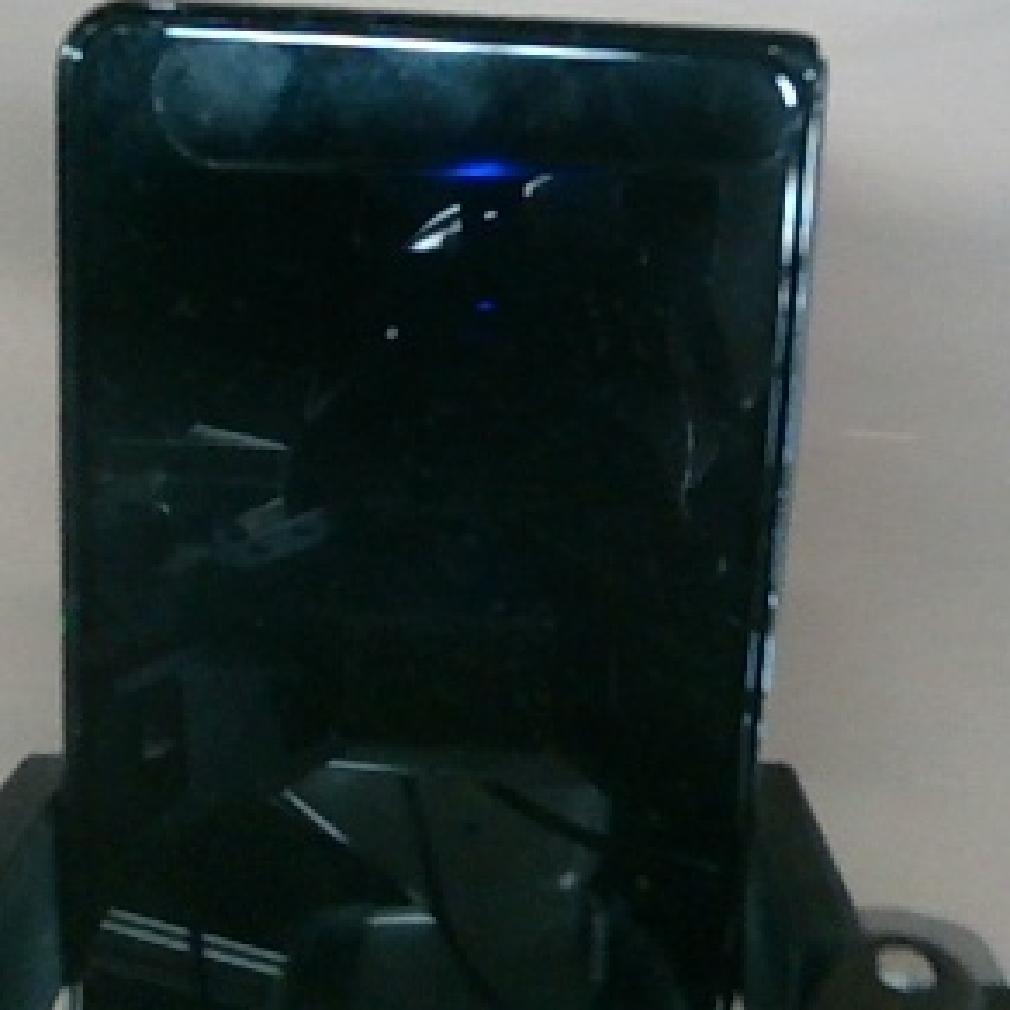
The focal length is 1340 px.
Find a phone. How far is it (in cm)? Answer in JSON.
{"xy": [434, 295], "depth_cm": 12.5}
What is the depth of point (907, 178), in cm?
20.2
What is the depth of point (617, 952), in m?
0.14
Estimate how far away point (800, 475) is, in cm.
21.3
